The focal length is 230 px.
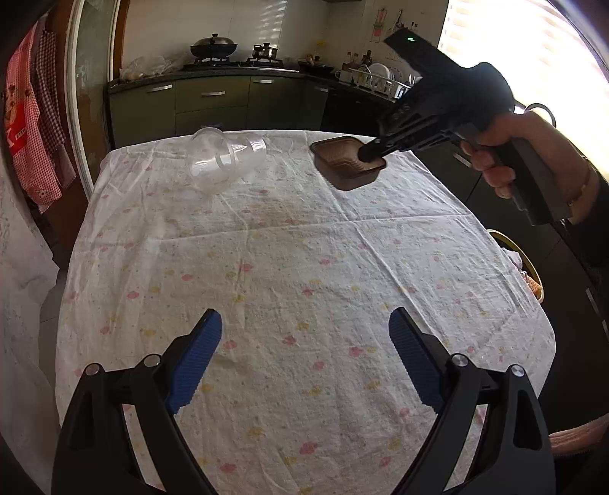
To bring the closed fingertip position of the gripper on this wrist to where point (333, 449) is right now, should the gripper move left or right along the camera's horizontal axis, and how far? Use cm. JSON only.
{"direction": "right", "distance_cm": 1.9}

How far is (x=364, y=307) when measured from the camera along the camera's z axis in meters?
0.178

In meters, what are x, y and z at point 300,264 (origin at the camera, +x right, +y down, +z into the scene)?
(-0.002, 0.011, 0.197)

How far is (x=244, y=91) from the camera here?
3.777ft

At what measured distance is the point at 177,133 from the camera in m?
1.114

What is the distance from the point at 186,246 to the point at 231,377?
0.386 feet

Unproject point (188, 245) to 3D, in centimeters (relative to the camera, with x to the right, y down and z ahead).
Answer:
(-10.0, -0.5, 18.7)

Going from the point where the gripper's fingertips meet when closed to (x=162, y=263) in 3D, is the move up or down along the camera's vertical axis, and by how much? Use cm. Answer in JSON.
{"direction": "up", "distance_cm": 2.5}

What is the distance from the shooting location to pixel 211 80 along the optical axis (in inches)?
39.28

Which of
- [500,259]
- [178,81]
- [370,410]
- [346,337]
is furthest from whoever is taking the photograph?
[178,81]

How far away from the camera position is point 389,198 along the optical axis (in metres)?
0.310

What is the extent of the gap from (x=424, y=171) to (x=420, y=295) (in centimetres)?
34.0

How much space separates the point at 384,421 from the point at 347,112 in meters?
1.332

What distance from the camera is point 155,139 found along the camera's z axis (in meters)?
1.052

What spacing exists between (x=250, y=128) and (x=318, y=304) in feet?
4.909

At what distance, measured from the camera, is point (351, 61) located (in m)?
1.295

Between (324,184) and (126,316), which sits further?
(324,184)

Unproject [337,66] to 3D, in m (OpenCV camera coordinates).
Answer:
(0.269, -1.464, 1.408)

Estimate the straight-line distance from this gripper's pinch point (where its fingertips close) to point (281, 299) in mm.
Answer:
43

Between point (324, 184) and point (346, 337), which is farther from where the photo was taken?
point (324, 184)

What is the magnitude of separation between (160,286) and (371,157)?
233 millimetres

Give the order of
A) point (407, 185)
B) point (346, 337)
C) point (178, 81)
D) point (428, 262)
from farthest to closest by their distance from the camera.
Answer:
point (178, 81), point (407, 185), point (428, 262), point (346, 337)

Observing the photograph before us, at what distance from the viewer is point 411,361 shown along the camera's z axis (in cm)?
8.1

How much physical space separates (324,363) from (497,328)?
0.669 ft

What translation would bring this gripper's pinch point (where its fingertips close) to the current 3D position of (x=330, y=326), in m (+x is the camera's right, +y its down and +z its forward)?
(0.020, 0.019, 0.031)

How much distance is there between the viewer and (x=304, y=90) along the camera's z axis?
130.1cm
